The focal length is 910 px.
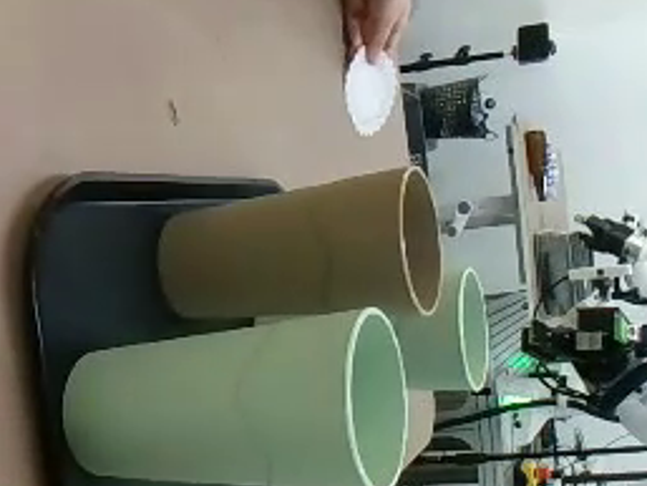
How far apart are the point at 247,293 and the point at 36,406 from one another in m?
0.141

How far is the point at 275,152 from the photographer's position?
76.8cm

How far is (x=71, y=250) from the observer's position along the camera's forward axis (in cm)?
46.2

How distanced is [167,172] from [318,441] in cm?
26.3

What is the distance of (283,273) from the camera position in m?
0.501

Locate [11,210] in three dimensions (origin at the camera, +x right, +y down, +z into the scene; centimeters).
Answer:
(-15.1, -1.8, 42.5)

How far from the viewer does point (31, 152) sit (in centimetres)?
44.8

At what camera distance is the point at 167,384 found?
0.413 m

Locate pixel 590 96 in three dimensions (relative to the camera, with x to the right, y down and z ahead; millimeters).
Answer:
(1018, -578, 3398)

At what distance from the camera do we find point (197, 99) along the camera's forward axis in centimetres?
64.1

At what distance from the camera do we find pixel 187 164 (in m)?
0.616

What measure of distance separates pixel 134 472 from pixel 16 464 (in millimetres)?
61

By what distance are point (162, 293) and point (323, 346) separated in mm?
183

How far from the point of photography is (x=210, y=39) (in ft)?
2.201

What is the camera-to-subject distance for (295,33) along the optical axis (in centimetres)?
84.3

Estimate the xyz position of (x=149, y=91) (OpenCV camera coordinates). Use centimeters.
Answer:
(-11.1, -9.7, 57.3)
